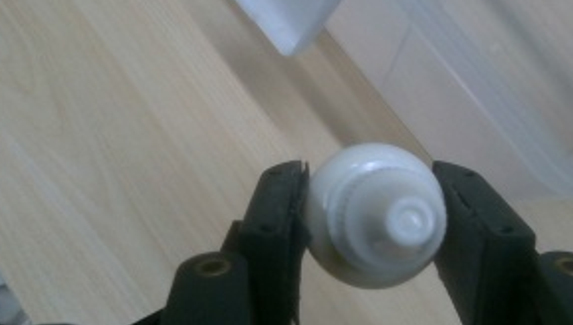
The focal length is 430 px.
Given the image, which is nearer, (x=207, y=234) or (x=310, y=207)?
(x=310, y=207)

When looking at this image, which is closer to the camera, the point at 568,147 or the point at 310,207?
the point at 310,207

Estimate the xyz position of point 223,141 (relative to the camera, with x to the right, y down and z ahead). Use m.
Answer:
(-0.034, -0.011, 0.237)

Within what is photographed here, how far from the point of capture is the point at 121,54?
246 millimetres

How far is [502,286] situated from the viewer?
7.1cm

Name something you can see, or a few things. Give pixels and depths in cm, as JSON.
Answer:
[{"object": "small white bottle", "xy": [375, 226], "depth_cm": 7.6}]

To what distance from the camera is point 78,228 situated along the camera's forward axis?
23.4cm

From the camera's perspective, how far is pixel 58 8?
0.252 meters

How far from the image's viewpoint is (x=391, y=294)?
0.728 ft

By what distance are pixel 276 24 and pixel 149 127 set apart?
0.096 m

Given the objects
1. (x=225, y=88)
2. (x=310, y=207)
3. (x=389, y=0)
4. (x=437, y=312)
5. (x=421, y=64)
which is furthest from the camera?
(x=225, y=88)

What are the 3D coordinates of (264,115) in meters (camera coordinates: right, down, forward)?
(-0.011, -0.025, 0.238)

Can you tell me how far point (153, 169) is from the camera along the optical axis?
236 mm

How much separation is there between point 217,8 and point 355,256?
20.5cm

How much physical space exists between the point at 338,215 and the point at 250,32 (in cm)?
18.6

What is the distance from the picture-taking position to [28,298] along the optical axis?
0.754 feet

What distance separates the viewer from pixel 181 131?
23.9cm

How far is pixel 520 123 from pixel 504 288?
81mm
